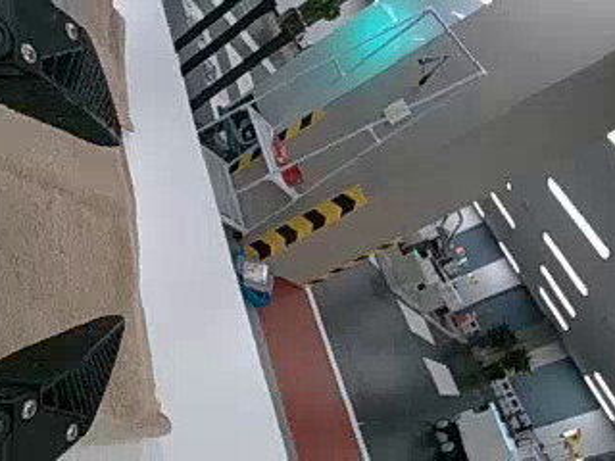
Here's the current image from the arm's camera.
Input: How far off is the spot at (564, 250) from whoever took this picture?
Output: 7.25 m
Input: If I'm looking through this camera, how far away is the spot at (304, 375)?
Output: 2.56 m
Input: Estimate depth: the spot at (406, 187).
Output: 2.37 m
Input: Which of the spot at (514, 308) or the spot at (245, 179) is the shorter distance from the camera?
Output: The spot at (245, 179)
